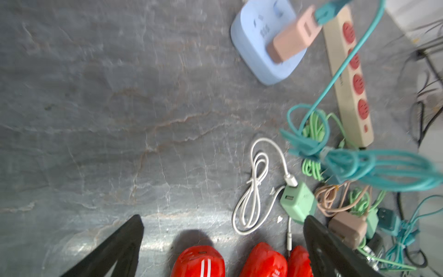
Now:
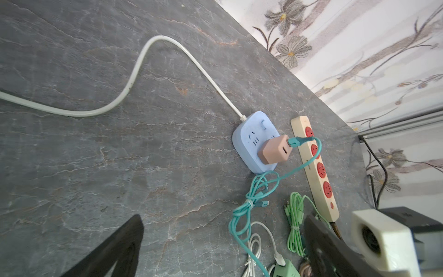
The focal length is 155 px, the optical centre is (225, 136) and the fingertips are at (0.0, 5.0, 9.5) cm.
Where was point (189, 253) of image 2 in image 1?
[176, 167]
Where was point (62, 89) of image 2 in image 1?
out of view
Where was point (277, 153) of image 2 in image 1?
[294, 35]
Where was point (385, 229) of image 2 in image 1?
out of view
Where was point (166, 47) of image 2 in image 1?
out of view
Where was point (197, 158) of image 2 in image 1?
[178, 54]
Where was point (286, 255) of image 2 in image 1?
[299, 178]
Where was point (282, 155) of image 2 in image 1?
[303, 37]
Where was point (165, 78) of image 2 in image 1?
out of view
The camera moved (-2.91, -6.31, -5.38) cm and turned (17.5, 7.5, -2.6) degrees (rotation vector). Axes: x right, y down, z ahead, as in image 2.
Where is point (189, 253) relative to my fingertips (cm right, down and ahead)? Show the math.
Same point in image 1: (176, 167)
Lens distortion: small
Corrected for the turn = (176, 167) rotated by (-17.5, -7.5, 2.6) degrees = (142, 222)
Parallax in x = 142 - 189 = -47 px
Pixels from centre = 142 - 225 = -83 px
Depth = (focal length · move right - pixels from centre · move ahead) / parallax = (155 · (-2.91) - (-83) · (-5.38)) / (-47) = (-451.05 - 446.54) / (-47) = -897.59 / (-47) = 19.1 cm
Right of the camera ≈ -4.4 cm
Down from the camera ≈ 13.5 cm
From the fingertips = (right, down, depth) - fingertips = (-4.4, 13.5, 19.1) - (0.0, 5.0, 9.5) = (-4.4, 8.5, 9.6) cm
Between the fingers? no
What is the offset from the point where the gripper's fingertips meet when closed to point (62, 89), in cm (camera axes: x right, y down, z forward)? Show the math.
Same point in image 1: out of view, so can't triangulate
Depth ≈ 16.6 cm
Right of the camera ≈ -17.5 cm
Down from the camera ≈ -4.7 cm
From the fingertips = (right, down, depth) - fingertips = (-17.5, -4.7, 16.6) - (0.0, 5.0, 9.5) = (-17.5, -9.7, 7.1) cm
Between the fingers? no
